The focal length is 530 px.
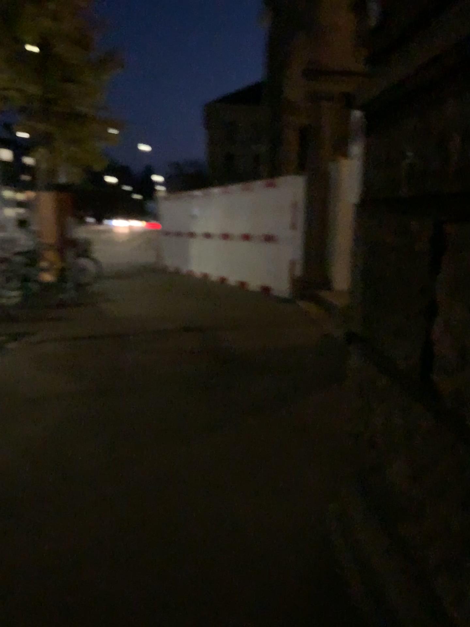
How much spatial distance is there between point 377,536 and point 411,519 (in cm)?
35

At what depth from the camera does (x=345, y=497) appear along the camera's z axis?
88.8 inches

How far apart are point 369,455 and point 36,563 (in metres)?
1.40

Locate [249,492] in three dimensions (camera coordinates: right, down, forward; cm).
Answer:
(8, 94, 268)

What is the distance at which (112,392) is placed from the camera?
427 centimetres

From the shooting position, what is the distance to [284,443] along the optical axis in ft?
10.7

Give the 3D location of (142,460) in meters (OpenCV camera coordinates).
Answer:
(-0.53, 0.89, 3.05)

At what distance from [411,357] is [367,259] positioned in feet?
1.69

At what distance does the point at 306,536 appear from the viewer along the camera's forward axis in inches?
90.6

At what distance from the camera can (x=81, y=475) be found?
2.88 m

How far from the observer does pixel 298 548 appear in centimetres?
221

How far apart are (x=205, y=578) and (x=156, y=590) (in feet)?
0.63

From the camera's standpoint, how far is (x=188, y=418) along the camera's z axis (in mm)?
3686

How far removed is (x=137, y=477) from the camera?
9.33 ft

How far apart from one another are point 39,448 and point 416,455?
2.46m

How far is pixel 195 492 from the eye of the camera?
268cm

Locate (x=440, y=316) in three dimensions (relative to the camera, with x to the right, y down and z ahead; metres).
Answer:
(0.53, 0.02, 1.36)
